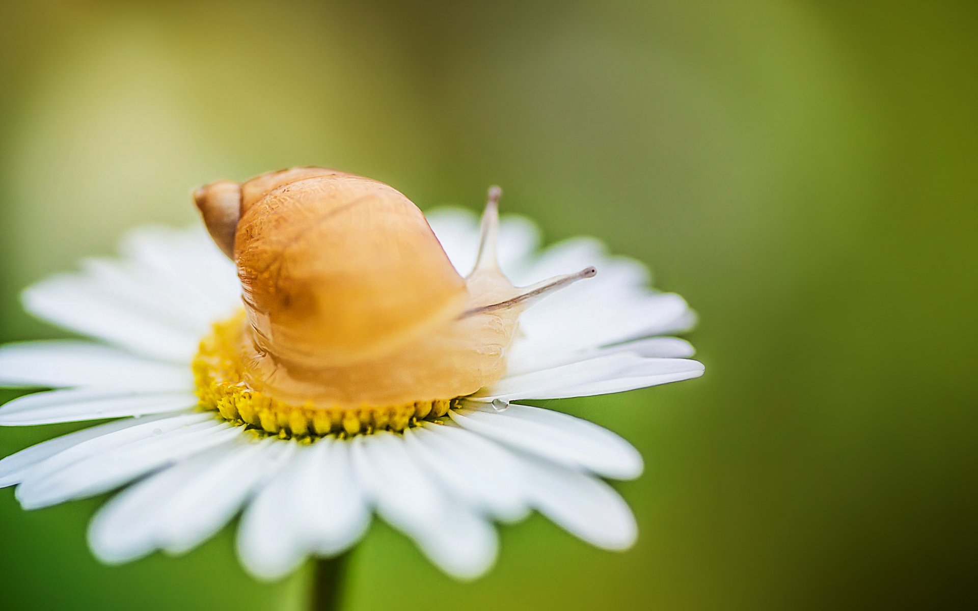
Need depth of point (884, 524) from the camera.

6.0 centimeters

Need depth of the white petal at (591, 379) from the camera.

4.5 centimeters

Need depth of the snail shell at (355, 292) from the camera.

4.2 centimeters

